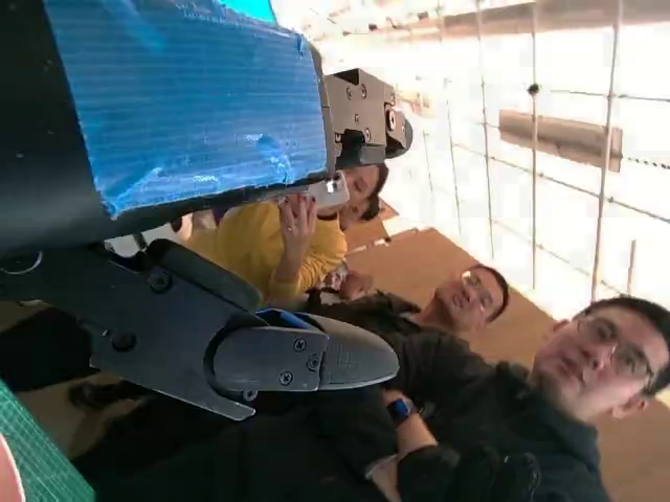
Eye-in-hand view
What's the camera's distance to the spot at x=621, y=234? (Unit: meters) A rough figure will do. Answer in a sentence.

In camera coordinates, the spot at x=621, y=234 has a depth of 2.8 meters.

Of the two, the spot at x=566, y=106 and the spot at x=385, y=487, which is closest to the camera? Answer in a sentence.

In this photo, of the spot at x=566, y=106 and the spot at x=385, y=487, the one closer to the camera is the spot at x=385, y=487.

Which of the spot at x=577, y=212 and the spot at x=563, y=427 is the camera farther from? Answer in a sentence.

In terms of distance to the camera, between the spot at x=577, y=212 and the spot at x=563, y=427 the larger belongs to the spot at x=577, y=212.

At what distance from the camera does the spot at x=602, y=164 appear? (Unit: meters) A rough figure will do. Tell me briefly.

The spot at x=602, y=164 is at a depth of 2.7 meters.

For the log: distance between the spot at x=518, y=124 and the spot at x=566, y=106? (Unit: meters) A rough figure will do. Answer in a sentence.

The real-world distance between the spot at x=518, y=124 and the spot at x=566, y=106 is approximately 0.5 meters.

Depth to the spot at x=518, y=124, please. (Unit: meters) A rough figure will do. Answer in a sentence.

The z-distance from the camera to the spot at x=518, y=124 is 3.3 meters.

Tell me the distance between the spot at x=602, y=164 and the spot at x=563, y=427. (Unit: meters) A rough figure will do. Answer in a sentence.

The spot at x=602, y=164 and the spot at x=563, y=427 are 2.7 meters apart.

